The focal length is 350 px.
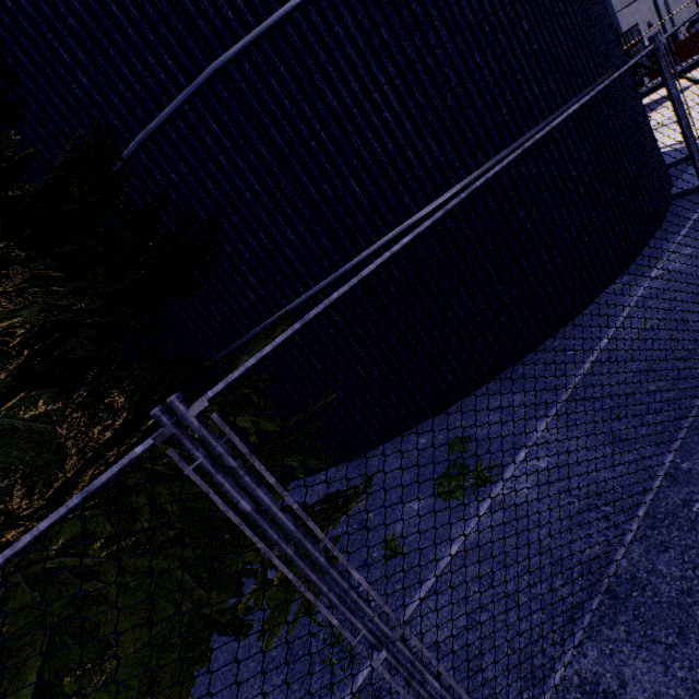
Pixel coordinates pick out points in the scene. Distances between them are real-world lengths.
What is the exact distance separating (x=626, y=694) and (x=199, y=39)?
756 cm

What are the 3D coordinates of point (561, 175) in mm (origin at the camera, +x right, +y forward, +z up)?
(3478, 5723, 2852)

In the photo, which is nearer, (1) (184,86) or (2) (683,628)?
(2) (683,628)

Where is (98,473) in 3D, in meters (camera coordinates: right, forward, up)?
(-2.41, 3.36, -1.19)

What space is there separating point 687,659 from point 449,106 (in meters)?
6.20

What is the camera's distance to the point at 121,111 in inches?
190

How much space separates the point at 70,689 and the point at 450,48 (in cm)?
811

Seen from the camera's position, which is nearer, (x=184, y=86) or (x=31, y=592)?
(x=31, y=592)

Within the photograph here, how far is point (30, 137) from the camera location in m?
5.20

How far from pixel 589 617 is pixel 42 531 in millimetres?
3393

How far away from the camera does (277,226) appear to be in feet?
17.1

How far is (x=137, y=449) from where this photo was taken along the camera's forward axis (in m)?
1.38

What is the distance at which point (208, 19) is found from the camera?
4465 mm

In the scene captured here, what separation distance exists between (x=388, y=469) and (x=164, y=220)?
524 cm

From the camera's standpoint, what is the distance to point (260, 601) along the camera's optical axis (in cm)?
274

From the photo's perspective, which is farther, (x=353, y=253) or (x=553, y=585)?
(x=353, y=253)

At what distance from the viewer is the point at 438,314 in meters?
5.64

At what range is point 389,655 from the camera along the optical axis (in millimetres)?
1821

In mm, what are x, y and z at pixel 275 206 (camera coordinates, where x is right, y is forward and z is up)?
(-1081, 5125, 2090)

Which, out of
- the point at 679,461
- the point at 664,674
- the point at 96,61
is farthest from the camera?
the point at 96,61

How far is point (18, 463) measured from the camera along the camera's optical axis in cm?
337

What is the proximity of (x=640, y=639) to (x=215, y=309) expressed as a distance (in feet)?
19.8

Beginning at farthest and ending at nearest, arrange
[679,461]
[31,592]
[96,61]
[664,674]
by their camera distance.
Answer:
[96,61]
[679,461]
[31,592]
[664,674]
